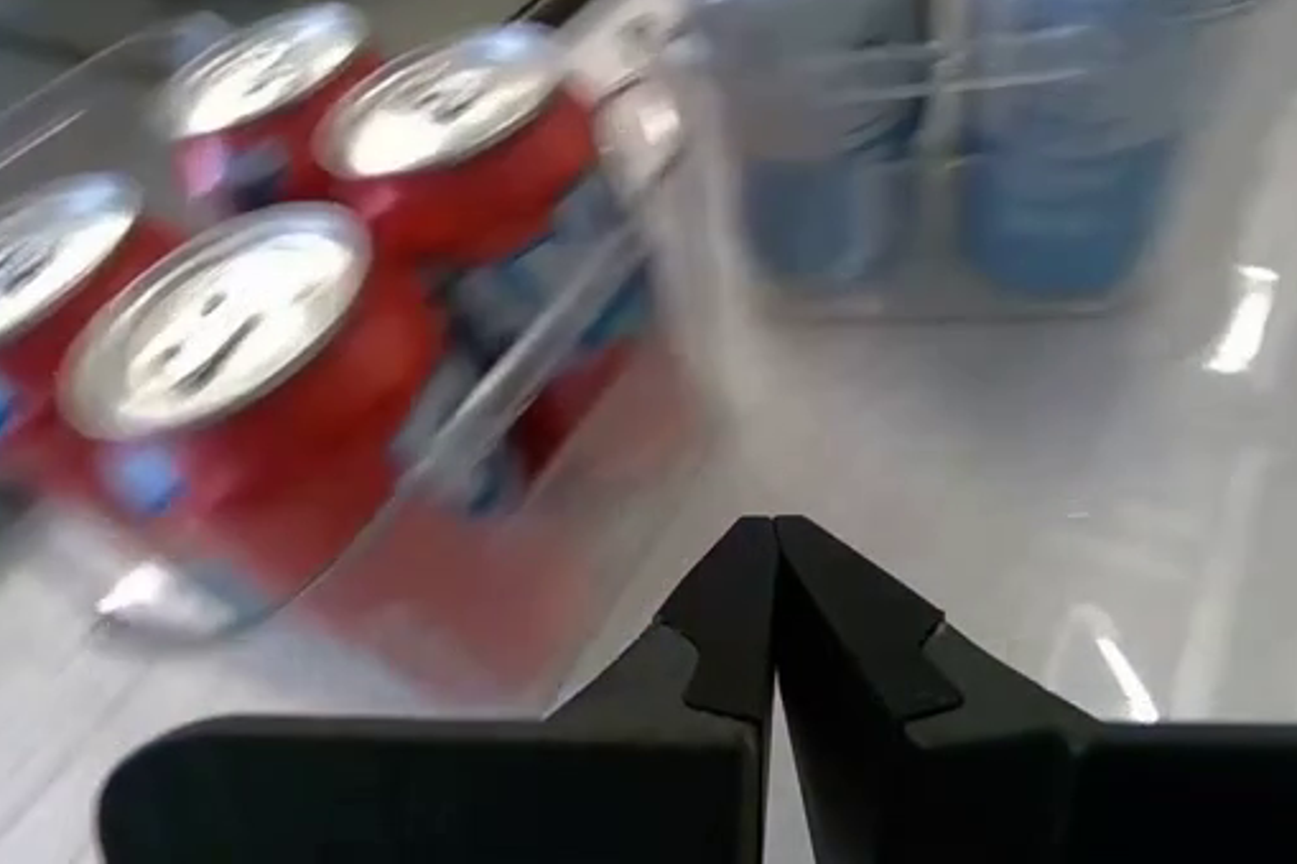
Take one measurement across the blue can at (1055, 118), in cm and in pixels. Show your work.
Physical span: about 5.6 cm
Edge pixels: (973, 114), (1184, 126)
Span in pixels = sqrt((1184 - 973)^2 + (126 - 114)^2) = 211 px
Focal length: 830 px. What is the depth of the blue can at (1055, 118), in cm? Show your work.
Distance from the camera = focal length * physical span / span in pixels = 830 * 5.6 / 211 = 22.0 cm
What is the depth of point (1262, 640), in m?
0.193
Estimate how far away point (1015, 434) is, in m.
0.242
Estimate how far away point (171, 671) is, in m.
0.250
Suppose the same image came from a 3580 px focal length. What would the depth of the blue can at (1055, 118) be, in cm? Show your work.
Distance from the camera = focal length * physical span / span in pixels = 3580 * 5.6 / 211 = 95.0 cm
